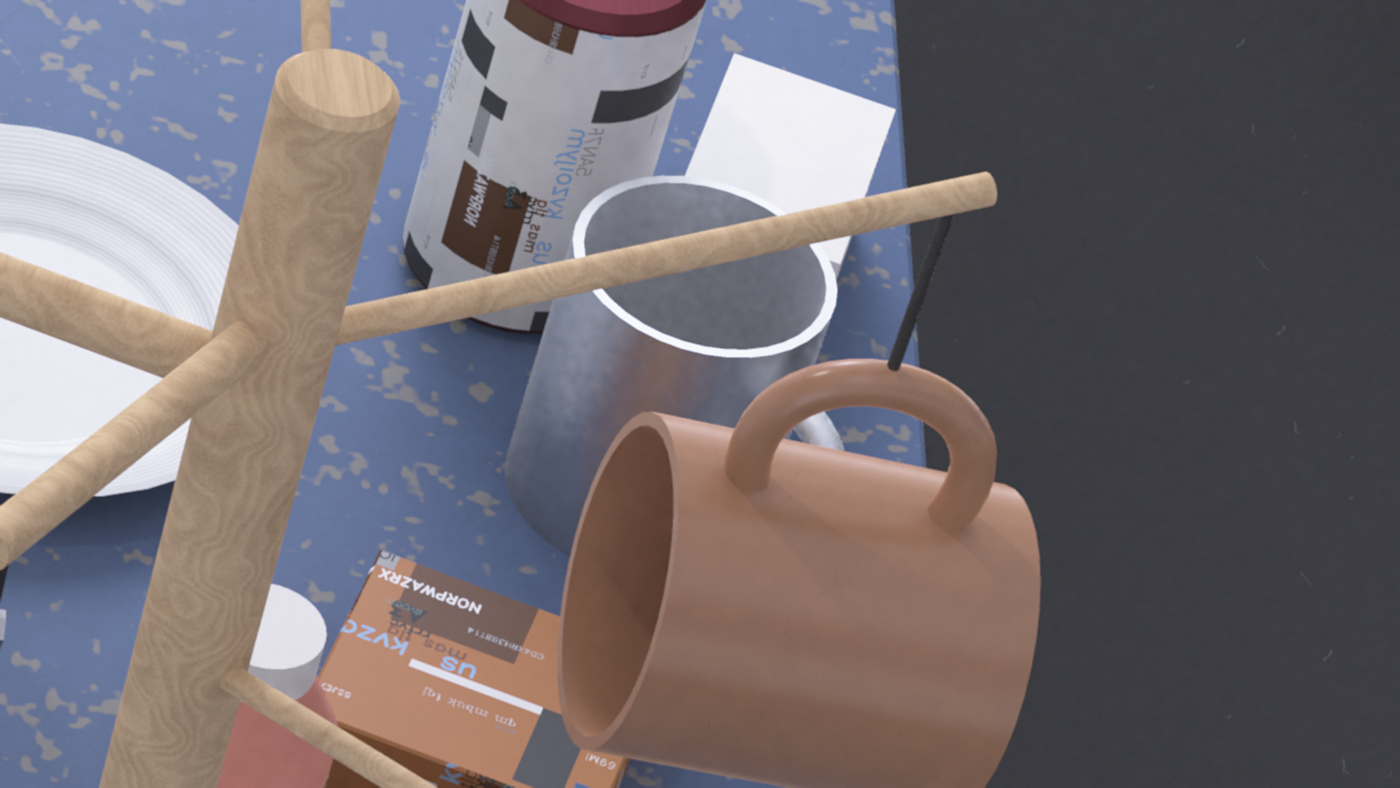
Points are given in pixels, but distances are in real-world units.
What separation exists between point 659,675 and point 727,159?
50.6 cm

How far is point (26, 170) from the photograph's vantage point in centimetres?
164.1

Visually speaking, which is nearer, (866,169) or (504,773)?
(504,773)

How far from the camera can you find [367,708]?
148.7 centimetres

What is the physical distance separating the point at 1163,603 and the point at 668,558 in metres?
1.633

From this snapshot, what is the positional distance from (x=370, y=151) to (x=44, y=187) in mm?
610

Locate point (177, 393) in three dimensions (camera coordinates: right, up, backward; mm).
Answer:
(-97, 0, -1045)

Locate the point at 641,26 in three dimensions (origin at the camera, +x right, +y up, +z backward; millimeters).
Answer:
(-16, 103, -1585)

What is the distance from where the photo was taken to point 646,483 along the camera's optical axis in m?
1.235

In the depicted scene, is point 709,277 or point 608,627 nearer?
point 608,627

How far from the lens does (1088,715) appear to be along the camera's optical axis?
9.131ft

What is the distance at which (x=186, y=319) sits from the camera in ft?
5.306

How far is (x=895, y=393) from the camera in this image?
117.2cm

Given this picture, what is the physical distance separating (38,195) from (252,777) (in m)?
0.305

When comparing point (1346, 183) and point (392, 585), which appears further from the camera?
point (1346, 183)

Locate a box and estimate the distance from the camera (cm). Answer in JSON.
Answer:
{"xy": [454, 686], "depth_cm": 150.1}

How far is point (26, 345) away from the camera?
5.242 ft

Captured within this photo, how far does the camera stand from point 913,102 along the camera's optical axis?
10.235 ft
